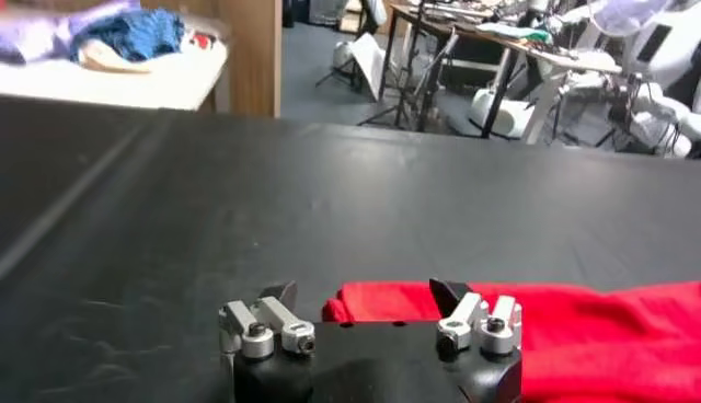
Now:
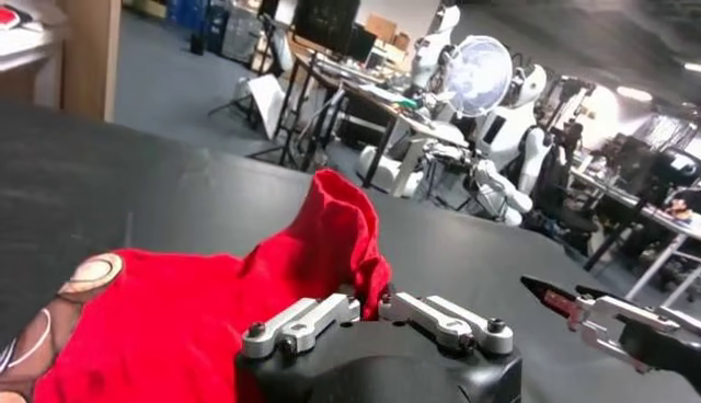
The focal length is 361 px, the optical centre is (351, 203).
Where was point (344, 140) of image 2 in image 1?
[449, 88]
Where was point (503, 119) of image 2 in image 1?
[667, 28]
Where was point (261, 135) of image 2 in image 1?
[366, 97]
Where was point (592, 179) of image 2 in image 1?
out of view
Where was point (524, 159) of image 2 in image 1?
[699, 72]
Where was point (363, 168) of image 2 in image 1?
[478, 115]
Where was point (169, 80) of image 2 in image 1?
hidden
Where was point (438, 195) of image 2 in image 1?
[566, 131]
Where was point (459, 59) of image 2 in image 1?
out of view
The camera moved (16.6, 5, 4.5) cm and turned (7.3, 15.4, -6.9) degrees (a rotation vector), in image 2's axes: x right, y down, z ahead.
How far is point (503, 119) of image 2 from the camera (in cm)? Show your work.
In image 1: (667, 28)
Lens distortion: small
Corrected for the turn = (667, 28) rotated by (-7.3, -15.4, 6.9) degrees = (529, 131)
Disparity in x = 529 − 503 = 26 px
Pixels from centre = 529 − 351 = 178 px
Depth = (focal length × move right − pixels from centre × move ahead) ÷ disparity = (361 × 16.6 − 178 × 4.5) ÷ 26 = (5992.6 − 801) ÷ 26 = 5191.6 ÷ 26 = 199.7 cm
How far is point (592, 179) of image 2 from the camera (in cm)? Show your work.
In image 1: out of view, so can't triangulate
Estimated depth ≈ 319.9 cm
